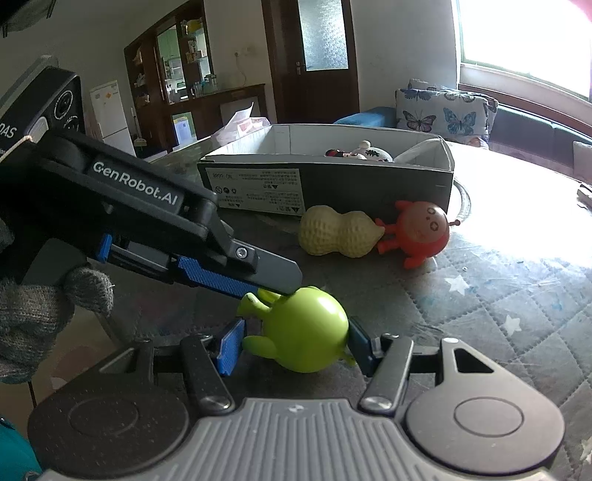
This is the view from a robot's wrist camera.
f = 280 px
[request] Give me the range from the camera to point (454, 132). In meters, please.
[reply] 1.28
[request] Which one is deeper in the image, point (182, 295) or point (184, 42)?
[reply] point (184, 42)
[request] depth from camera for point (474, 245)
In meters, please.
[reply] 0.24
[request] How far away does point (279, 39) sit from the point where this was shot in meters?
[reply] 1.96
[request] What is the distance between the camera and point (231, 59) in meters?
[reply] 2.24
